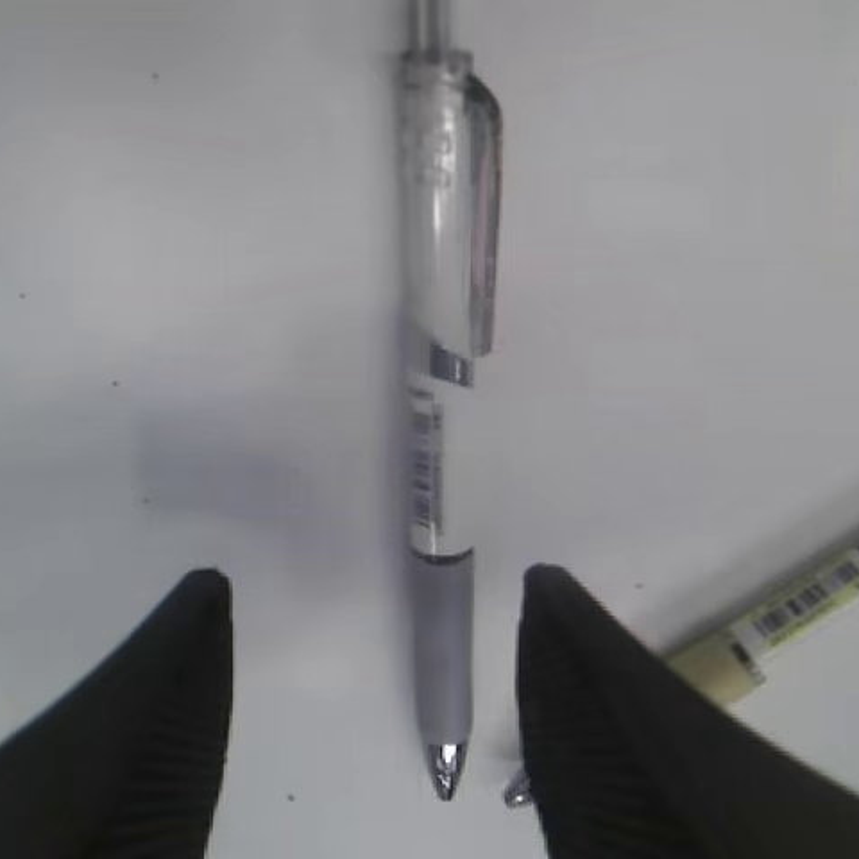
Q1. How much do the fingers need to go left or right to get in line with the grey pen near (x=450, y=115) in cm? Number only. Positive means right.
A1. +1.1

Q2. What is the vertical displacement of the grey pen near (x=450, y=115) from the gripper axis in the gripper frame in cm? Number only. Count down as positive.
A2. -6.5

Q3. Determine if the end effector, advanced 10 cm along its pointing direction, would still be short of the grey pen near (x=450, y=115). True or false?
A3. false

